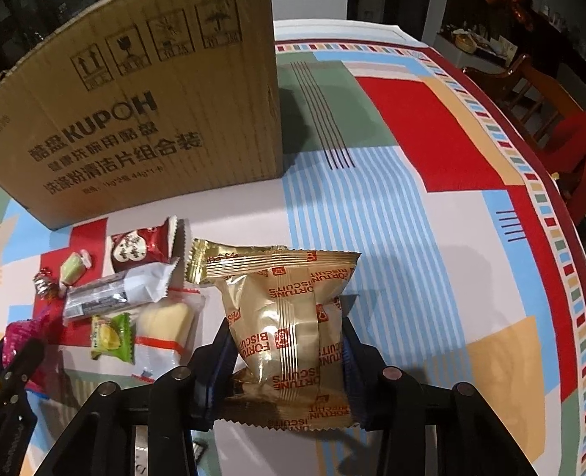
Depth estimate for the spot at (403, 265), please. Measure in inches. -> around 6.1 in
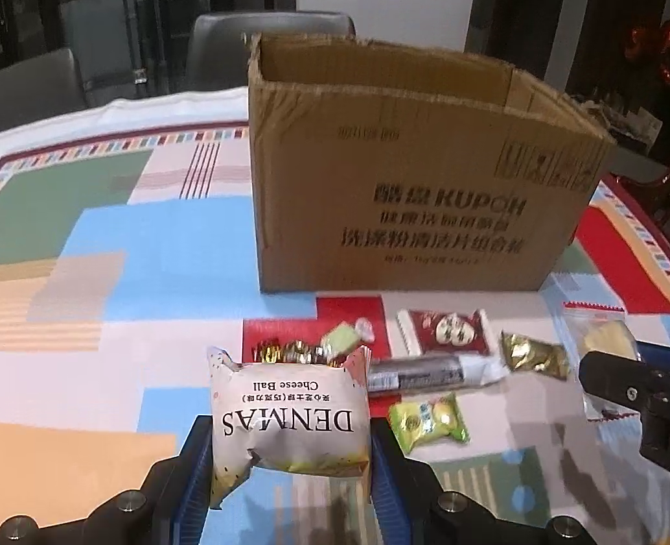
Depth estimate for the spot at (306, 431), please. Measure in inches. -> around 3.7 in
